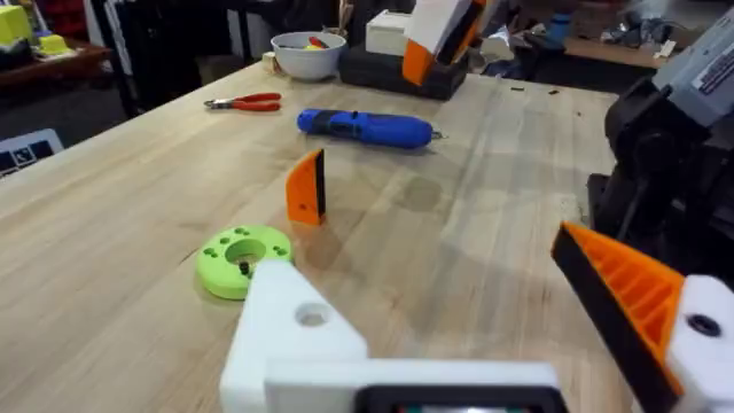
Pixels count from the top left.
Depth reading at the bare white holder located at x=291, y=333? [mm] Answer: 118
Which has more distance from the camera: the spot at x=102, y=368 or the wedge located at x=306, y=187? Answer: wedge located at x=306, y=187
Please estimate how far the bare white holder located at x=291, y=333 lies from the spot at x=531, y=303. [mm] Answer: 317
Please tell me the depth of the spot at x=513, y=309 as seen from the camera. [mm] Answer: 374
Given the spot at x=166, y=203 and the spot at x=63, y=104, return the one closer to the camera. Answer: spot at x=166, y=203
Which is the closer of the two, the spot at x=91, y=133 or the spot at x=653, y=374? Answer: spot at x=653, y=374
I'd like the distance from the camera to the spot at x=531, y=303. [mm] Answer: 379
